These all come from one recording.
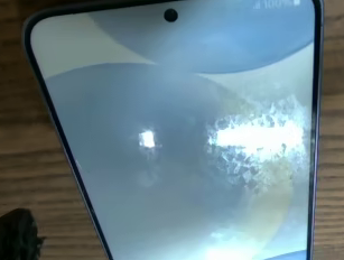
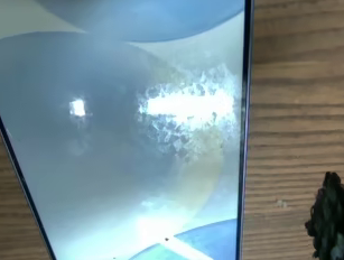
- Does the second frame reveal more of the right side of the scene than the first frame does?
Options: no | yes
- yes
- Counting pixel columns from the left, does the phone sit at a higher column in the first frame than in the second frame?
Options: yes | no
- yes
